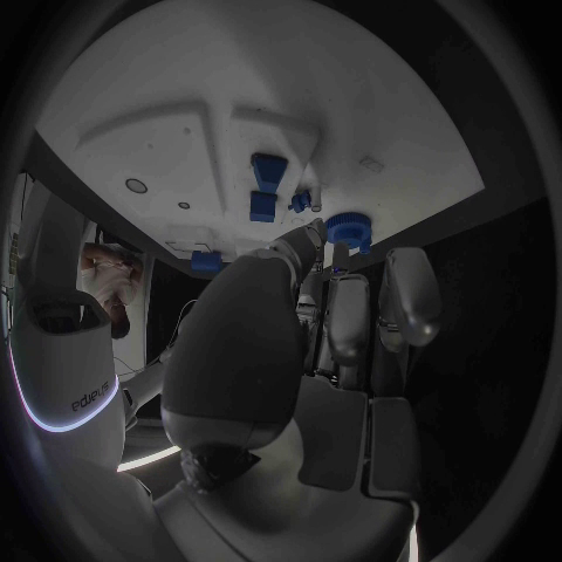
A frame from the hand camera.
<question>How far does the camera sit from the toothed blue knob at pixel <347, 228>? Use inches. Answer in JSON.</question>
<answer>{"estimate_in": 6.5}</answer>
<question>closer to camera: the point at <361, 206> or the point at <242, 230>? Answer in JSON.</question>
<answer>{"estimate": "point at <361, 206>"}</answer>
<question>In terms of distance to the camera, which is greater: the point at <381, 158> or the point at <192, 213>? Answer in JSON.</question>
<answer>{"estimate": "point at <192, 213>"}</answer>
